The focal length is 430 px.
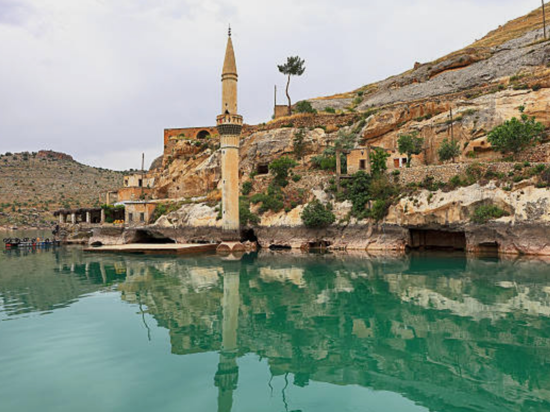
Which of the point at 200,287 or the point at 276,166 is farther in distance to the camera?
the point at 276,166

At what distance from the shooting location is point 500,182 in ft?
83.2

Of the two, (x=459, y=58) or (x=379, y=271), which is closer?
(x=379, y=271)

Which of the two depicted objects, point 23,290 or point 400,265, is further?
point 400,265

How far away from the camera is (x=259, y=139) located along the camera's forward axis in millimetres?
44289

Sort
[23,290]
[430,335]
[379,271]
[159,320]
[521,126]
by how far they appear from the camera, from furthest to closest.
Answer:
[521,126], [379,271], [23,290], [159,320], [430,335]

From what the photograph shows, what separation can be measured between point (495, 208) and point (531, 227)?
6.81 ft

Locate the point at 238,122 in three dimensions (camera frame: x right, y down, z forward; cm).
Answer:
(-284, -650, 3333)

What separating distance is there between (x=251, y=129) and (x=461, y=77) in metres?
22.4

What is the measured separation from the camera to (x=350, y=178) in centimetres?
3197

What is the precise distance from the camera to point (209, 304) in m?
13.5

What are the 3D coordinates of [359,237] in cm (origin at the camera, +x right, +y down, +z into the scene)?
(583, 218, 2966)

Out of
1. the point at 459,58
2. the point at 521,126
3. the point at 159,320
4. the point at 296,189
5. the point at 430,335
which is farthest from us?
the point at 459,58

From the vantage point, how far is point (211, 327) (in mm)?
10963

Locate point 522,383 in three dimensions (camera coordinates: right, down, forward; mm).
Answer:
(4036, 2904, 7039)

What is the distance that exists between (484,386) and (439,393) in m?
0.83

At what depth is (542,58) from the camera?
3922 centimetres

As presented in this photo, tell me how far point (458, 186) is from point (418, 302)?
15.6m

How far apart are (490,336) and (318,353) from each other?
3.99 metres

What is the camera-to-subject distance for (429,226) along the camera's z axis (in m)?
27.2

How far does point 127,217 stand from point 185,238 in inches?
308

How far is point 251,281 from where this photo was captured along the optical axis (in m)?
17.8

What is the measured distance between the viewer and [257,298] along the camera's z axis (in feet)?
47.2
